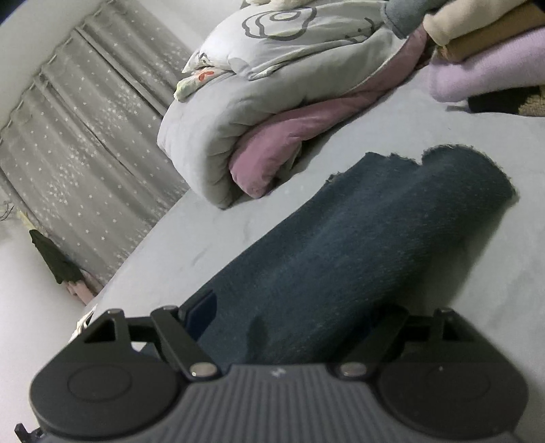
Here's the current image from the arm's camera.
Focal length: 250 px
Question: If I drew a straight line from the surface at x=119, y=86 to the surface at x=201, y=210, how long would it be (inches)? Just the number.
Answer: 81.0

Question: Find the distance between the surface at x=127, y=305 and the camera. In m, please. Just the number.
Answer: 0.548

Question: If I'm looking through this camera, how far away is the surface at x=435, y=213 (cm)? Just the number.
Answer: 9.6

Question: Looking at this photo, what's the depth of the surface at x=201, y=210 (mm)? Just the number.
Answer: 656

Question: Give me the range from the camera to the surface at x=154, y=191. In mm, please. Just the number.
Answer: 2096

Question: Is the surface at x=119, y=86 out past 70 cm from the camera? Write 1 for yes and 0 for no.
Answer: 1

